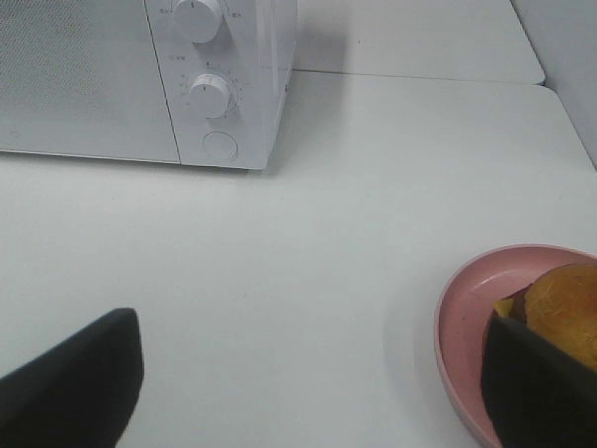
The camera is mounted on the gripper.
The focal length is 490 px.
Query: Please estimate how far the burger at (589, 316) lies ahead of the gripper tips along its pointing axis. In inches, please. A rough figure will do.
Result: 6 inches
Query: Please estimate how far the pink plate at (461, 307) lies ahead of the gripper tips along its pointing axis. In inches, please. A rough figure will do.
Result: 10 inches
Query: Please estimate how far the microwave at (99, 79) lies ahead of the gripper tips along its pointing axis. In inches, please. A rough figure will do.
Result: 15 inches
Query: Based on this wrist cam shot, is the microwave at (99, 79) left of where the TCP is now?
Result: yes
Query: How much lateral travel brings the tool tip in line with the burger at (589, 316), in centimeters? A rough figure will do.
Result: right: 16 centimeters
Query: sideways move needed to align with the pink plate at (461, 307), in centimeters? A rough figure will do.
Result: right: 12 centimeters
